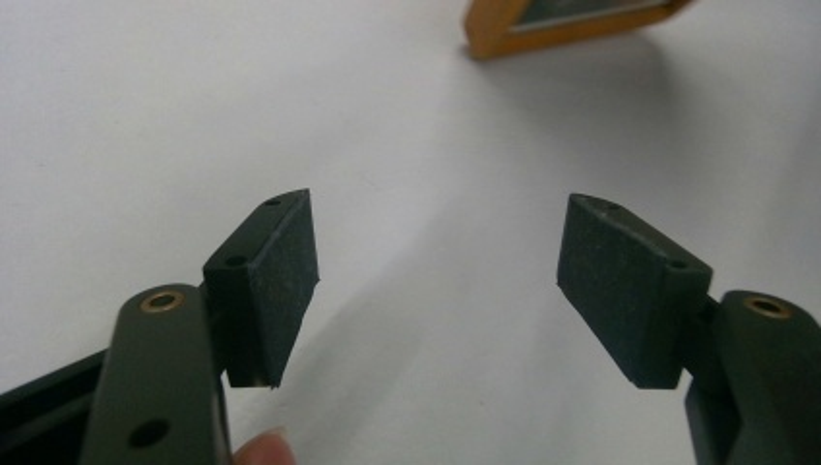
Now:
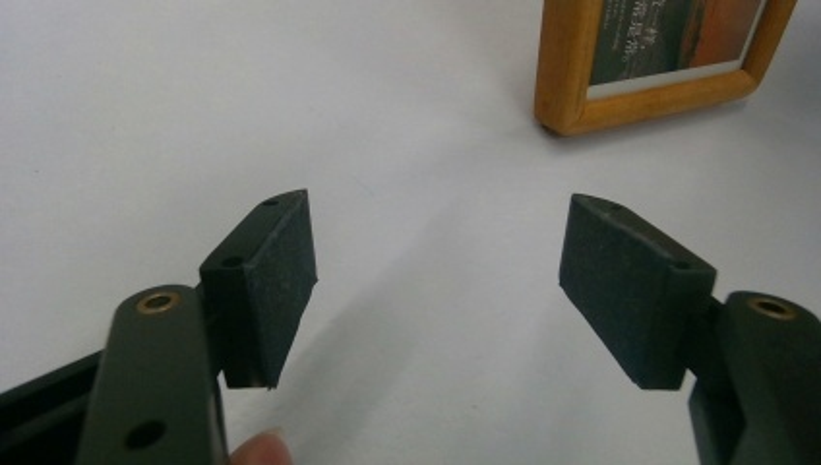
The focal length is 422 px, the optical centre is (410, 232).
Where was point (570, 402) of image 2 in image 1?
[576, 397]
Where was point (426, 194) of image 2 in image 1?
[430, 189]
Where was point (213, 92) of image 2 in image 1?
[215, 87]
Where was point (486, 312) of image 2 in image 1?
[491, 308]
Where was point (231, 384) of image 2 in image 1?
[234, 383]
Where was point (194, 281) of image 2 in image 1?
[198, 281]
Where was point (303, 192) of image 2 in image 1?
[305, 192]
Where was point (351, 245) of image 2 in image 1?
[354, 240]
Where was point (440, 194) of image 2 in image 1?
[444, 189]
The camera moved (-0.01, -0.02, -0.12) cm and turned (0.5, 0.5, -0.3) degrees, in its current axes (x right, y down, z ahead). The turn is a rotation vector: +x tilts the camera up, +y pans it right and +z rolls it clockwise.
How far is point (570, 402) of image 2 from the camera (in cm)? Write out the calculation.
Same point in image 1: (576, 397)
Lens distortion: small
Corrected for the turn = (576, 397) rotated by (-0.5, -0.5, 0.3) degrees = (571, 402)
Shift in x = 571 - 570 = 1 px, too small to triangulate
Depth ≈ 13.1 cm
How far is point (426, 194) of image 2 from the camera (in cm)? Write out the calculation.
Same point in image 1: (430, 189)
Lens distortion: small
Corrected for the turn = (430, 189) rotated by (-0.5, -0.5, 0.3) degrees = (427, 193)
Shift in x = 427 - 426 = 1 px, too small to triangulate
Depth ≈ 16.8 cm
